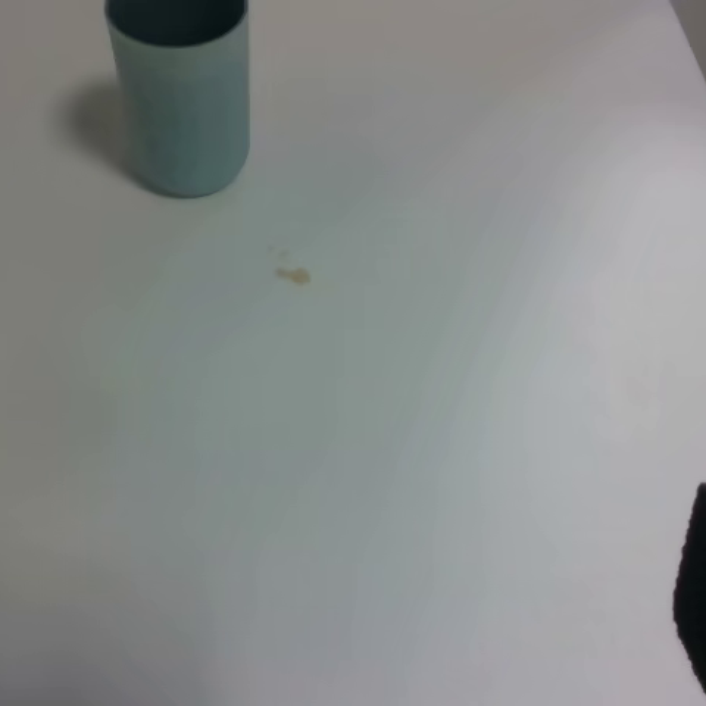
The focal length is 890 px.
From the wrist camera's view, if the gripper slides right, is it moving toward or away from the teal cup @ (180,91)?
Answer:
away from
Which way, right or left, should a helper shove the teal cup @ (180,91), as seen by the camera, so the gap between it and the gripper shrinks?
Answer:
right
